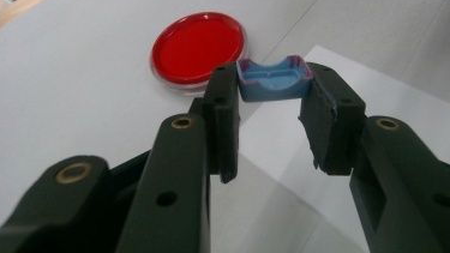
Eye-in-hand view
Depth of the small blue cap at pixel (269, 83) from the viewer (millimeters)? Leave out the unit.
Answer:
83
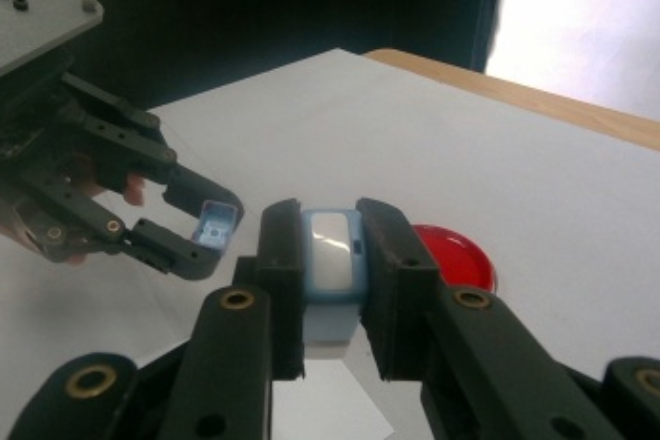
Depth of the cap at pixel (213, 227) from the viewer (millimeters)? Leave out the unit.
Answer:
193
